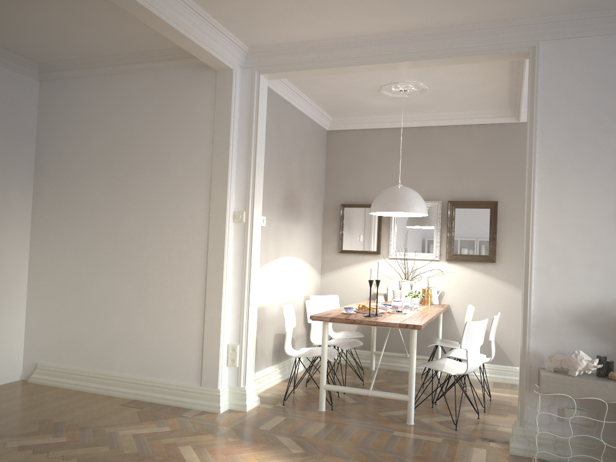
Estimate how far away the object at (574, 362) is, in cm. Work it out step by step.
Opposite edges: (545, 369), (598, 359)
Actual span ≈ 31.3 cm
Apparent span = √((598 − 545)² + (369 − 359)²) = 54 px
Focal length ≈ 530 px
Distance = focal length × actual span ÷ apparent span = 530 × 31.3 ÷ 54 = 307.2 cm
